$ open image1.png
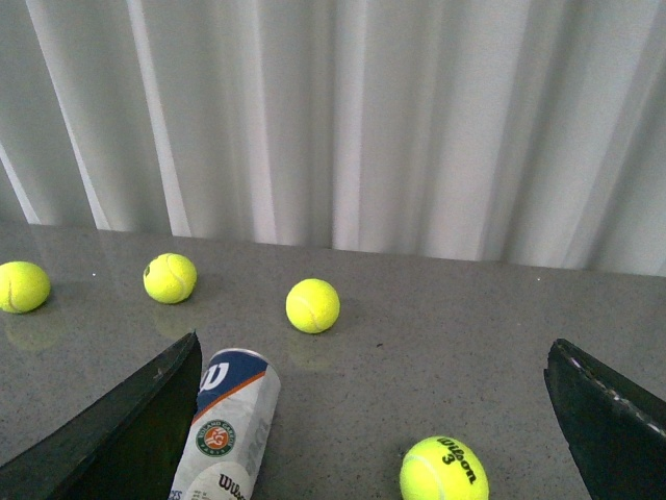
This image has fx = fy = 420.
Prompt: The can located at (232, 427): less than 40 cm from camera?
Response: Yes

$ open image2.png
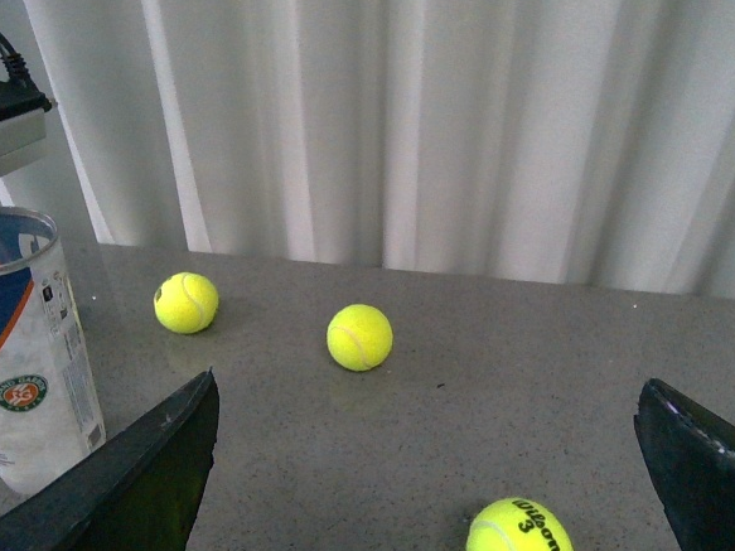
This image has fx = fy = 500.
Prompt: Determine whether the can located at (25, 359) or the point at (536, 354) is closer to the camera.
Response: The can located at (25, 359)

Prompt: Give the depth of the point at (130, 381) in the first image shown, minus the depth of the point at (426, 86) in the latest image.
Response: -49.2 cm

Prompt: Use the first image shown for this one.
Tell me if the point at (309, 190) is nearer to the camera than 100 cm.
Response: Yes

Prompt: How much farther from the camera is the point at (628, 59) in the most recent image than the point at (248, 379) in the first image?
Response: 17.5 cm

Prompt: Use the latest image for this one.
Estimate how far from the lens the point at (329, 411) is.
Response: About 47.4 cm

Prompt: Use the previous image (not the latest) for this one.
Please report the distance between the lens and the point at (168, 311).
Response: About 55.6 cm

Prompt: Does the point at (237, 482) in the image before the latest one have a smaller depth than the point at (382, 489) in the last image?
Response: Yes

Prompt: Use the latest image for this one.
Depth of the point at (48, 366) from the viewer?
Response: About 32.5 cm

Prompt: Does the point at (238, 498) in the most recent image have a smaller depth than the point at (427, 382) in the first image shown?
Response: Yes

